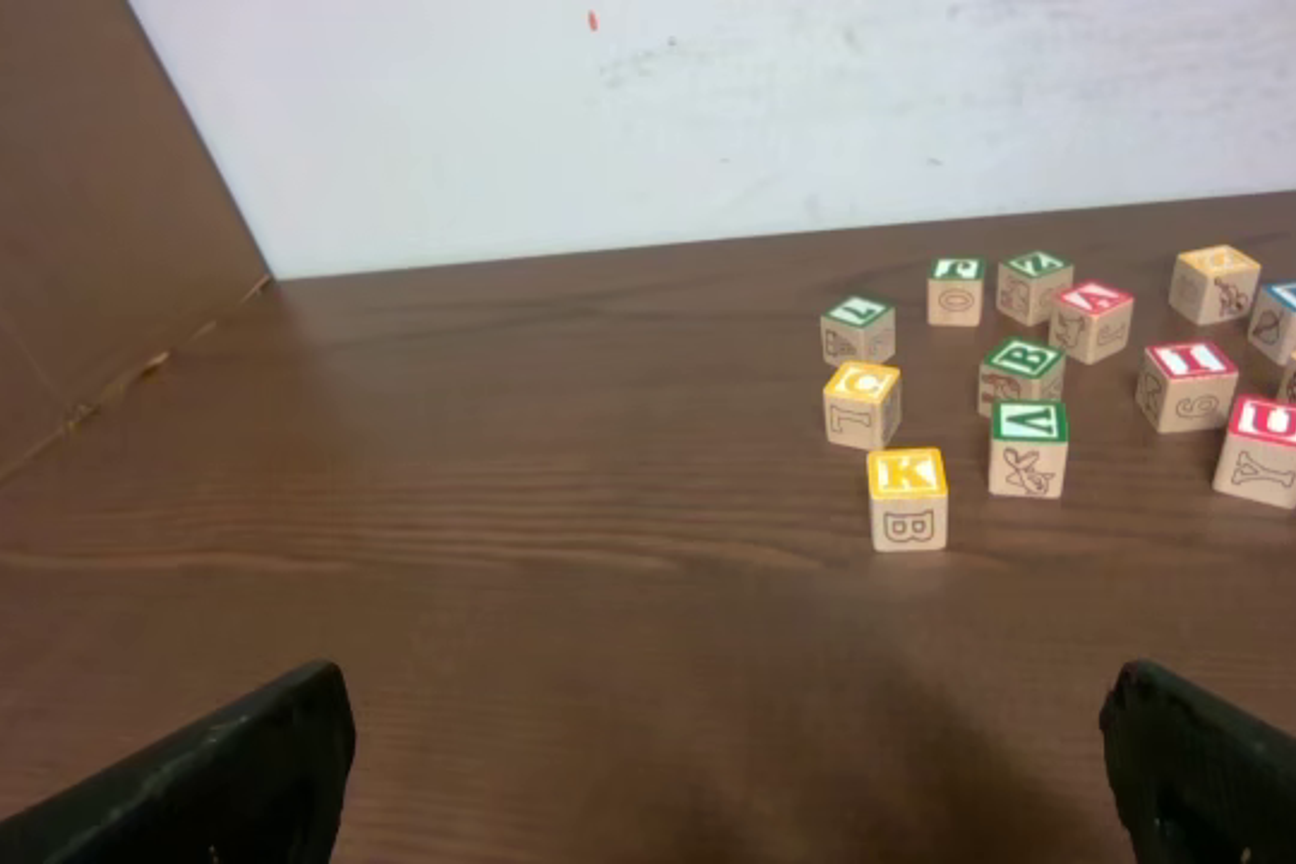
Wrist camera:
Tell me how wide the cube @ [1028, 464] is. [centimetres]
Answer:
Around 2.9 centimetres.
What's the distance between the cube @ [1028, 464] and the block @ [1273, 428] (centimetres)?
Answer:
Around 9.3 centimetres.
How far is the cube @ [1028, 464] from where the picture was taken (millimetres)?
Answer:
Around 327 millimetres.
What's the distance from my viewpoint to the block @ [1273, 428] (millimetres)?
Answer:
Around 304 millimetres.
